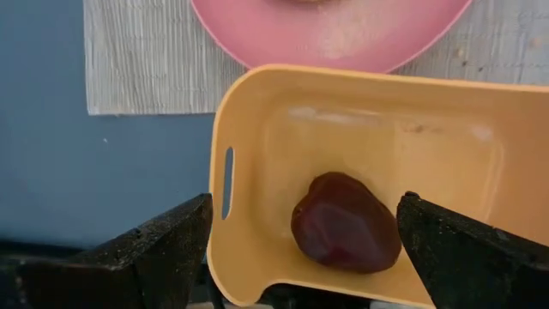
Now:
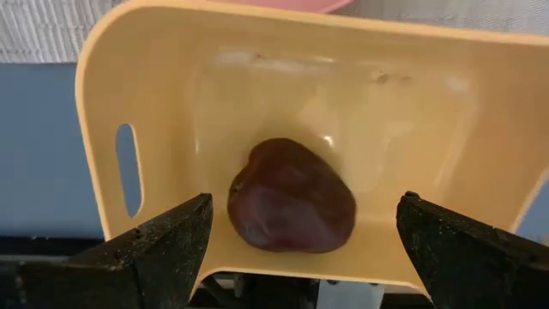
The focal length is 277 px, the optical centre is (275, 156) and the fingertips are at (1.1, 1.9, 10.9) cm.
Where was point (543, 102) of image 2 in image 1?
out of view
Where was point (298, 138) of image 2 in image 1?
[349, 176]
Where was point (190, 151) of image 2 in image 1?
[262, 183]
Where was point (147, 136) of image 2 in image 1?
[238, 162]
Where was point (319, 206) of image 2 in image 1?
[370, 225]
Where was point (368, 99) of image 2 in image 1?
[407, 145]
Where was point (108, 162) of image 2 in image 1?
[219, 172]
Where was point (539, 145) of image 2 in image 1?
out of view
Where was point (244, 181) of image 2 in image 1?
[306, 204]
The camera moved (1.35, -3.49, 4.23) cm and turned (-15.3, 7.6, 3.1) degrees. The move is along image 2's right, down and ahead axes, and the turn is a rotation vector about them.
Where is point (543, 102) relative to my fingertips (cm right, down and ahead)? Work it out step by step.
In image 1: out of view, so can't triangulate
Depth ≈ 12.4 cm
Right of the camera ≈ 12.2 cm
Down from the camera ≈ -2.4 cm
From the fingertips = (right, down, depth) - fingertips = (12.2, -2.4, 12.4) - (1.1, 1.9, 10.9) = (11.1, -4.3, 1.5) cm
Would the fingertips close on that exact spot? no
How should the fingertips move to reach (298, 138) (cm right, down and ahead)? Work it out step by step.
In image 1: (349, 176)
Lens distortion: small
Corrected for the turn = (349, 176) rotated by (15.3, -7.6, -3.1) degrees = (311, 99)
Disparity in y = 99 - 138 = -39 px
Pixels from centre = 99 - 156 = -57 px
Depth = (focal length * move down - pixels from centre * move ahead) / disparity = (277 * (-3.49) - (-57) * 4.23) / (-39) = (-966.73 - (-241.11)) / (-39) = -725.62 / (-39) = 18.6 cm
Right of the camera = (x - centre x) * depth / focal length = (298 - 275) * 18.6 / 277 = 1.5 cm
Down from the camera = (y - centre y) * depth / focal length = (138 - 156) * 18.6 / 277 = -1.2 cm
From the fingertips = (right, down, depth) - fingertips = (1.5, -1.2, 18.6) - (1.1, 1.9, 10.9) = (0.4, -3.1, 7.7) cm
Would the fingertips close on that exact spot? no
